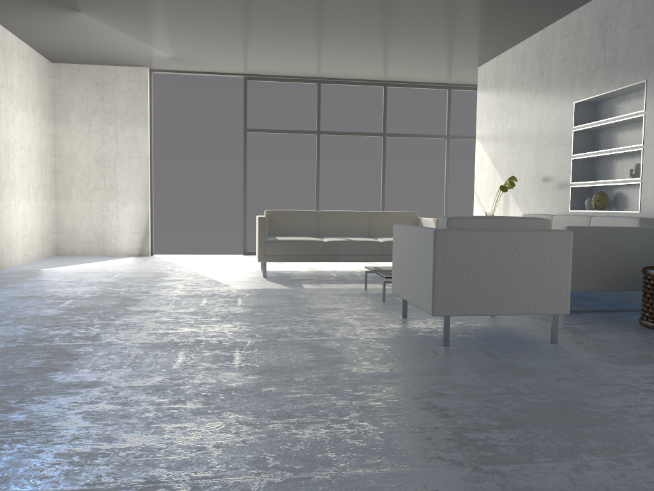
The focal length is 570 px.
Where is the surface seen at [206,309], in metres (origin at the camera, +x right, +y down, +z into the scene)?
(-0.81, 0.43, 3.82)

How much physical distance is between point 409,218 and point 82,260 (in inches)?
158

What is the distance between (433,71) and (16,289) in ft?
18.2

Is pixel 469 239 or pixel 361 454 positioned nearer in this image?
pixel 361 454

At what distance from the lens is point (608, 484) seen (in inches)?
57.0

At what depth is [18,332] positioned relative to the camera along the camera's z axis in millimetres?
3047

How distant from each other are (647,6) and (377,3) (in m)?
2.13

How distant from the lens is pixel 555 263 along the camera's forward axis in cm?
292

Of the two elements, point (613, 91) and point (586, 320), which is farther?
point (613, 91)

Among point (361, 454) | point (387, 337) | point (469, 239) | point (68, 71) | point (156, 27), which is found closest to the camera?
point (361, 454)

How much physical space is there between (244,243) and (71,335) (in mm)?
5025

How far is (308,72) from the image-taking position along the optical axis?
7641 mm

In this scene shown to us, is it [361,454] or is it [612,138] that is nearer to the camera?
[361,454]

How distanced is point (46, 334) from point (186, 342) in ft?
2.59

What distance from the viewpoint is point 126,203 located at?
7.56 meters

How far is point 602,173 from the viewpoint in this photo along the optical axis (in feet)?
16.6

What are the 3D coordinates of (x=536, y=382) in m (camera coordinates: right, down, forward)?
(0.85, 0.56, 2.30)

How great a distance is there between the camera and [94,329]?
3150 millimetres

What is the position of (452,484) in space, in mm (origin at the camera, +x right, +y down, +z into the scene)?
(318, 607, 1437)

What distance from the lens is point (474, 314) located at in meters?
2.87

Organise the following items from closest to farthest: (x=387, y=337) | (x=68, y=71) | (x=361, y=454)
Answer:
(x=361, y=454), (x=387, y=337), (x=68, y=71)

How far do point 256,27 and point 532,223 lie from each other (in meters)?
3.92

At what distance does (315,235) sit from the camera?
6166 millimetres
